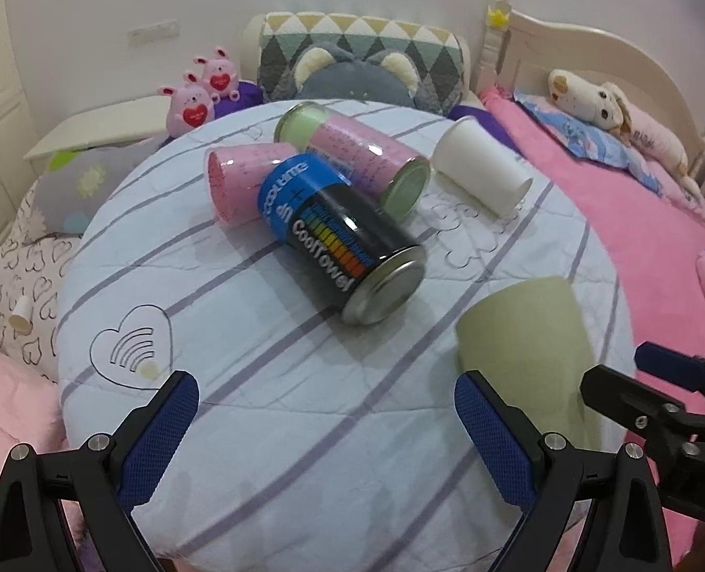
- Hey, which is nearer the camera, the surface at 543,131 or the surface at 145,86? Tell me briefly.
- The surface at 543,131 is nearer the lens.
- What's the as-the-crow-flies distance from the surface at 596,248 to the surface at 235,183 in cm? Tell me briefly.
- roughly 36.2 cm
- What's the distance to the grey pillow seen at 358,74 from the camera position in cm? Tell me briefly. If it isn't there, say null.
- Looks like 75.0 cm.
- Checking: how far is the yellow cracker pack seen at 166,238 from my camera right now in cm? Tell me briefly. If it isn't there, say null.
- null
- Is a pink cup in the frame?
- Yes.
